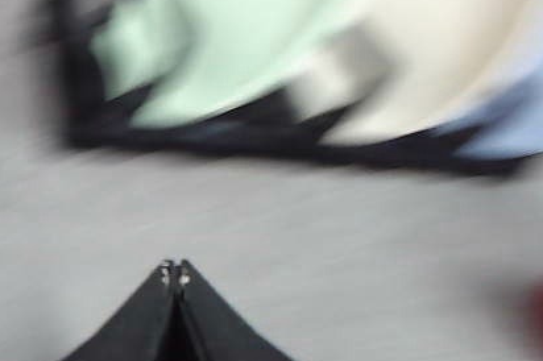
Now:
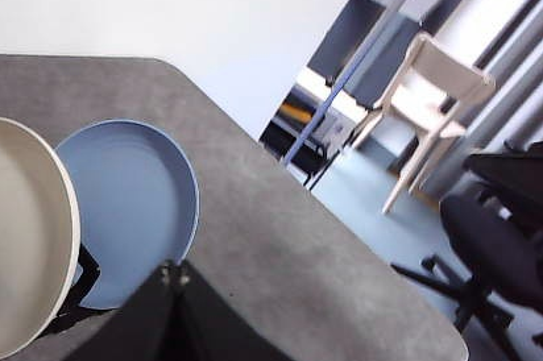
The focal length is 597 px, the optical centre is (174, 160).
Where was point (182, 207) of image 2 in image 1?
out of view
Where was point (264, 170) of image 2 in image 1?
out of view
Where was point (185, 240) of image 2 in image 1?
out of view
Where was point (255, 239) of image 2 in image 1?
out of view
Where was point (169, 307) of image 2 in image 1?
on the gripper
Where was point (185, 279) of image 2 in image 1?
on the gripper
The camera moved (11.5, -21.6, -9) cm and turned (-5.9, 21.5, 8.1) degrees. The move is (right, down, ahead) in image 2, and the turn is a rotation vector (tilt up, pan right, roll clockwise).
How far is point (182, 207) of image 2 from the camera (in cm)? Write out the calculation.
Match in image 1: out of view, so can't triangulate
Estimated depth ≈ 60.3 cm
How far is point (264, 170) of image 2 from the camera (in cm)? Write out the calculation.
Match in image 1: out of view, so can't triangulate
Estimated depth ≈ 105.3 cm
